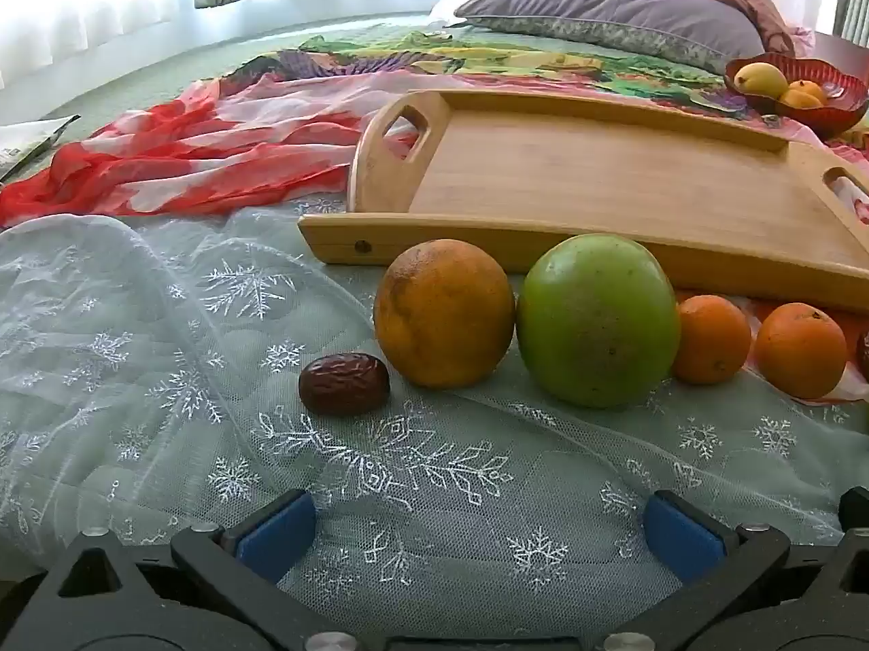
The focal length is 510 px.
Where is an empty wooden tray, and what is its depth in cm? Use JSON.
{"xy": [595, 172], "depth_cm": 30.3}
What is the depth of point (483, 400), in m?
0.172
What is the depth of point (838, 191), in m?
0.316
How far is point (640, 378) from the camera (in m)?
0.156
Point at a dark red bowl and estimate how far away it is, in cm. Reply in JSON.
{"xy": [826, 94], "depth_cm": 51.1}
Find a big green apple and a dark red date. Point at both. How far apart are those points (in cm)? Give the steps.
Big green apple: at (598, 319), depth ≈ 14.9 cm
Dark red date: at (345, 393), depth ≈ 15.9 cm
Offset in the image plane ≈ 8.2 cm
Depth offset = 15.9 - 14.9 = 1.0 cm
Total distance = sqrt(offset in the image plane^2 + depth offset^2) = sqrt(8.2^2 + 1.0^2) = 8.3 cm
